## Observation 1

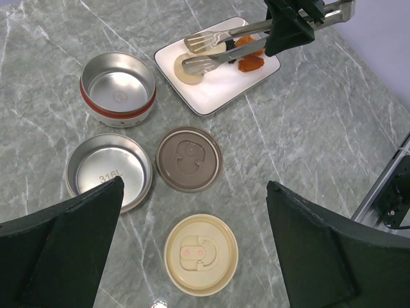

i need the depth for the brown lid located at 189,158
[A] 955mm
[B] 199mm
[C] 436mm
C
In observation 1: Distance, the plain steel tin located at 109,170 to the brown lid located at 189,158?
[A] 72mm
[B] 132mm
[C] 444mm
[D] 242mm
B
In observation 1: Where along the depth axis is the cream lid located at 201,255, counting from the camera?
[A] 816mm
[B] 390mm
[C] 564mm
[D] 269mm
B
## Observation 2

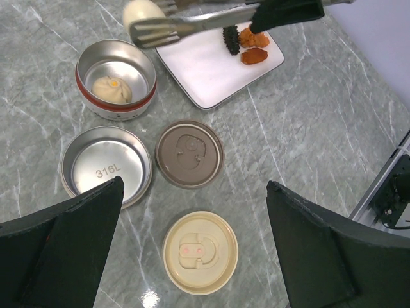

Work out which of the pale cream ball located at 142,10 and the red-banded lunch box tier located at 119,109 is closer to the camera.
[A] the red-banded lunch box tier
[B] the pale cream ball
B
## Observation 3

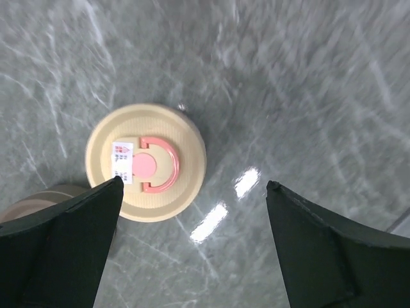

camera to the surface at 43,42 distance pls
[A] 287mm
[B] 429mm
A
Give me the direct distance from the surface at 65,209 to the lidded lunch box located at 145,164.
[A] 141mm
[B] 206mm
A
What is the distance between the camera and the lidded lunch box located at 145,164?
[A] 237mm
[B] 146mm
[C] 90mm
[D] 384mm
A
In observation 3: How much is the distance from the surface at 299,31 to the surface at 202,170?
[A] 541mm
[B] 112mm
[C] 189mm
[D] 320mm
C
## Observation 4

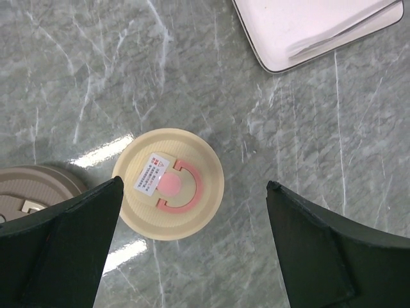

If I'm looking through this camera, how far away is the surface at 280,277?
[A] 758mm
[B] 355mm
B
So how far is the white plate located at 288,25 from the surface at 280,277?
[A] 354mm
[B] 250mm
A
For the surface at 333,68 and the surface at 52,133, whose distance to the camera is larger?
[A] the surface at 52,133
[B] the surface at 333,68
B
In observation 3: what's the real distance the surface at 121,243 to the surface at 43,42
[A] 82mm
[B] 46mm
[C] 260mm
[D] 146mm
C
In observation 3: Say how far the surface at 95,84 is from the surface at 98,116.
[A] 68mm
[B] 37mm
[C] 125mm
B
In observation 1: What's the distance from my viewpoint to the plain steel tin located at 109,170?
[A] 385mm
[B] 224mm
A
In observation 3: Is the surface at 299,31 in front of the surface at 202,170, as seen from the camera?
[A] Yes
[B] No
B
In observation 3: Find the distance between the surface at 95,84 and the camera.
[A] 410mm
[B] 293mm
B
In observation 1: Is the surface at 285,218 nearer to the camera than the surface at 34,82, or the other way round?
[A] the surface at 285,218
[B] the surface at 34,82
A
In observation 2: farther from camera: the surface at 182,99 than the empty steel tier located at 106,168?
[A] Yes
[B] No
A
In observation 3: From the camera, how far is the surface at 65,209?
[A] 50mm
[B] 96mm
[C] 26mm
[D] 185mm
B
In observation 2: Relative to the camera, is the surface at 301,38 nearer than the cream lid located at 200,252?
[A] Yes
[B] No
B
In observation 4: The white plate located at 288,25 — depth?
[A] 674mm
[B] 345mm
B
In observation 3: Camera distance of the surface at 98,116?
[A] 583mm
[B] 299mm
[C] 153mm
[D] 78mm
B
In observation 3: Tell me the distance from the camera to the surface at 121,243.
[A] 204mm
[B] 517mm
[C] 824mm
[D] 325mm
D
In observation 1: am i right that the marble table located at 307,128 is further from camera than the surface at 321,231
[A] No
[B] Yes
B
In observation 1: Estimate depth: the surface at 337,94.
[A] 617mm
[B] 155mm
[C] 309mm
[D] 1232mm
A
